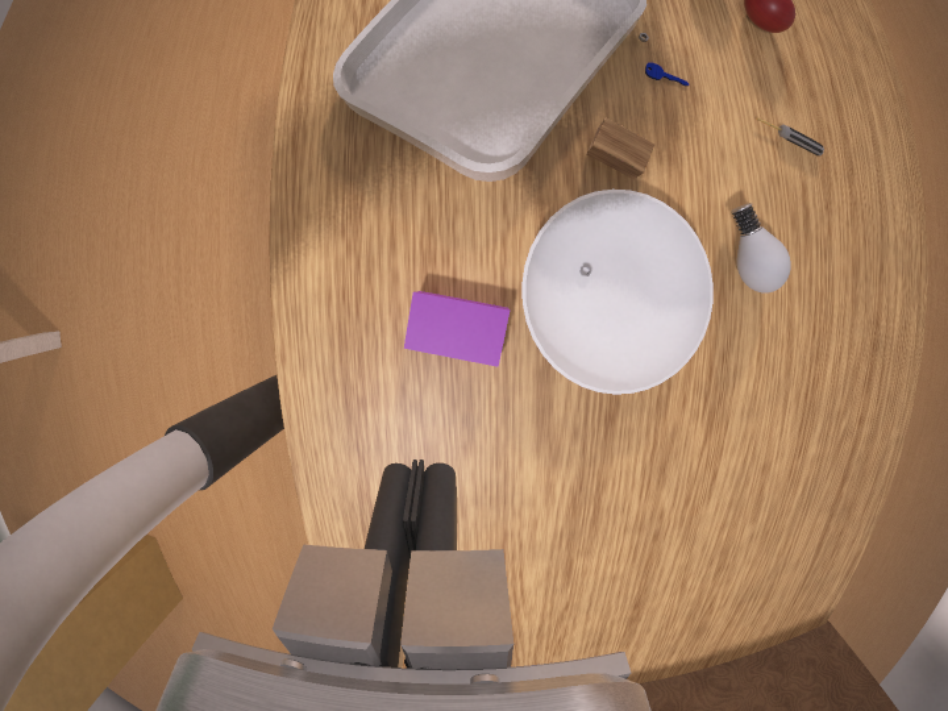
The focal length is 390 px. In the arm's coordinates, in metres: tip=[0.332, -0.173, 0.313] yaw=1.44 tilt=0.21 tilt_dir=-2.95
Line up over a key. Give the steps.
Key: pixel (660, 74)
Where the gripper would land: (465, 356)
Error right in the image ≈ 0.204 m
Error up in the image ≈ 0.283 m
Image right, in the arm's axes = (cos(yaw), sin(yaw)) = (cos(1.44), sin(1.44)) = (0.130, 0.991)
Image up, in the arm's axes = (-sin(yaw), cos(yaw)) = (-0.991, 0.130)
Move = error right * image right + error up * image up = 0.204 * (0.130, 0.991) + 0.283 * (-0.991, 0.130) = (-0.254, 0.239) m
New position = tip + move = (0.332, -0.173) + (-0.254, 0.239) = (0.078, 0.066) m
Length of the move = sqrt((-0.254)^2 + 0.239^2) = 0.349 m
Lined up before the move (within 0.02 m)? 0.349 >= 0.02, so no
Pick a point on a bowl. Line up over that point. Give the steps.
Bowl: pixel (622, 294)
Where the gripper would land: (465, 356)
Error right in the image ≈ 0.145 m
Error up in the image ≈ 0.050 m
Image right, in the arm's axes = (cos(yaw), sin(yaw)) = (cos(1.44), sin(1.44)) = (0.130, 0.991)
Image up, in the arm's axes = (-sin(yaw), cos(yaw)) = (-0.991, 0.130)
Move = error right * image right + error up * image up = 0.145 * (0.130, 0.991) + 0.050 * (-0.991, 0.130) = (-0.031, 0.150) m
New position = tip + move = (0.332, -0.173) + (-0.031, 0.150) = (0.301, -0.023) m
Length of the move = sqrt((-0.031)^2 + 0.150^2) = 0.153 m
Lined up before the move (within 0.02 m)? 0.153 >= 0.02, so no
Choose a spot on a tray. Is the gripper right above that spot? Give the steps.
Tray: pixel (479, 73)
Where the gripper would land: (465, 356)
Error right in the image ≈ 0.019 m
Error up in the image ≈ 0.271 m
Image right, in the arm's axes = (cos(yaw), sin(yaw)) = (cos(1.44), sin(1.44)) = (0.130, 0.991)
Image up, in the arm's axes = (-sin(yaw), cos(yaw)) = (-0.991, 0.130)
Move = error right * image right + error up * image up = 0.019 * (0.130, 0.991) + 0.271 * (-0.991, 0.130) = (-0.266, 0.054) m
New position = tip + move = (0.332, -0.173) + (-0.266, 0.054) = (0.066, -0.119) m
Length of the move = sqrt((-0.266)^2 + 0.054^2) = 0.271 m
Lined up (within 0.02 m)? 0.271 >= 0.02, so no
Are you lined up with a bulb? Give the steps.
Bulb: pixel (760, 253)
Where the gripper would land: (465, 356)
Error right in the image ≈ 0.273 m
Error up in the image ≈ 0.093 m
Image right, in the arm's axes = (cos(yaw), sin(yaw)) = (cos(1.44), sin(1.44)) = (0.130, 0.991)
Image up, in the arm's axes = (-sin(yaw), cos(yaw)) = (-0.991, 0.130)
Move = error right * image right + error up * image up = 0.273 * (0.130, 0.991) + 0.093 * (-0.991, 0.130) = (-0.057, 0.283) m
New position = tip + move = (0.332, -0.173) + (-0.057, 0.283) = (0.275, 0.110) m
Length of the move = sqrt((-0.057)^2 + 0.283^2) = 0.289 m
Lined up (within 0.02 m)? 0.289 >= 0.02, so no
